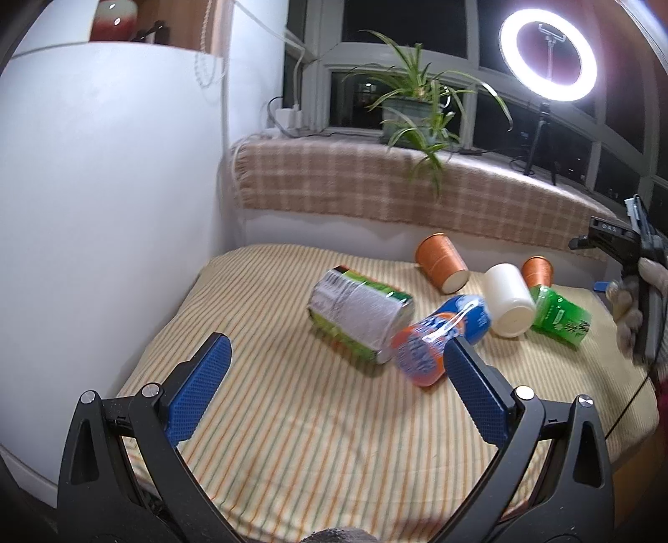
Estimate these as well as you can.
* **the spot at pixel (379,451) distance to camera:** 18 cm
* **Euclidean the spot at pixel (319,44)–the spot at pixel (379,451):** 133 cm
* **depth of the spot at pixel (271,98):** 57 cm
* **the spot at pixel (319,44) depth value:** 84 cm
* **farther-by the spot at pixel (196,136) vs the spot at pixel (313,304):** 8 cm
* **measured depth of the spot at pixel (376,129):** 109 cm
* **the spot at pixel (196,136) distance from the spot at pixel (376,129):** 95 cm
